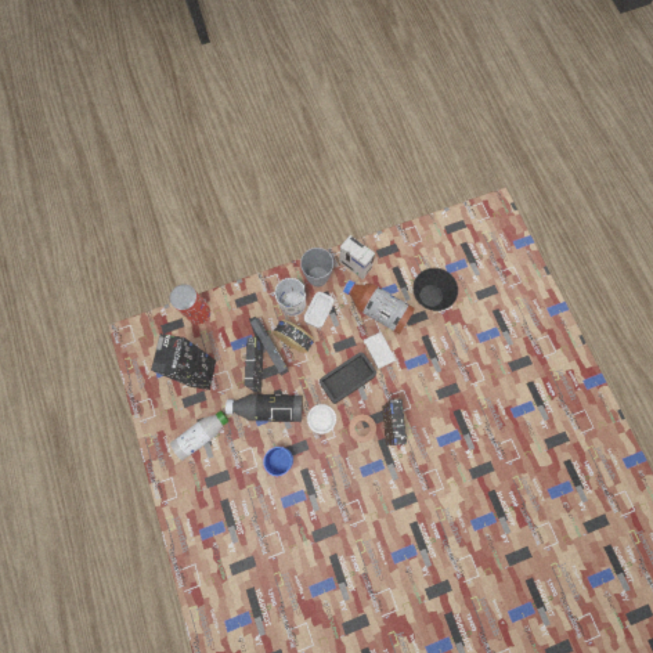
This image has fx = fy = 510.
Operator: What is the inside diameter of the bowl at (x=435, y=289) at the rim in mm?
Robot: 96
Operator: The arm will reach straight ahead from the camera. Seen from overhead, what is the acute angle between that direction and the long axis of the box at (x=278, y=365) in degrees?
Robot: 28
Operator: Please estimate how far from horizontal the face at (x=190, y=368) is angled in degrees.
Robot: 90
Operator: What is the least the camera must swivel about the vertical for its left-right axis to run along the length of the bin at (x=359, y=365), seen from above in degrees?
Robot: 34
